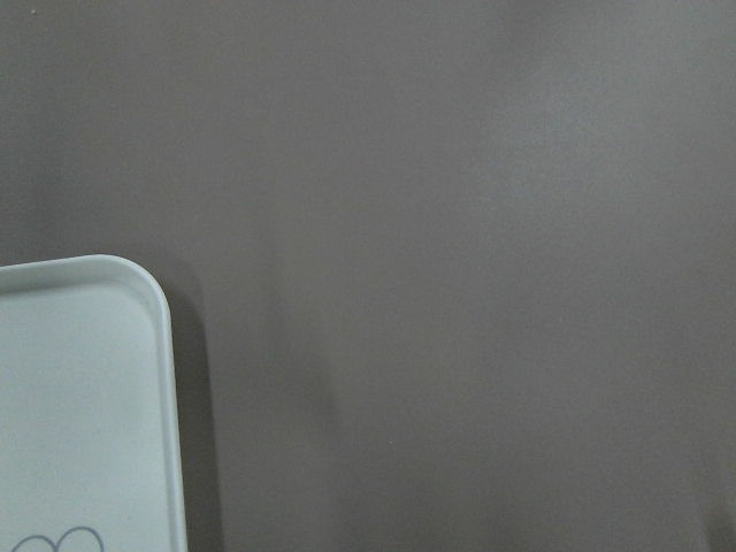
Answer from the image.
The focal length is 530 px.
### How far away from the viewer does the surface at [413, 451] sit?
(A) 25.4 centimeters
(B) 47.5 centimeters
(A) 25.4 centimeters

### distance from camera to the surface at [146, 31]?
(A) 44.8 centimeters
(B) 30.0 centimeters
(B) 30.0 centimeters

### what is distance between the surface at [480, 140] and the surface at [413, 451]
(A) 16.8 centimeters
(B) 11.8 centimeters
(A) 16.8 centimeters

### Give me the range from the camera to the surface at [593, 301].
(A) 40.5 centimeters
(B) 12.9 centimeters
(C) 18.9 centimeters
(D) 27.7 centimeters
(D) 27.7 centimeters

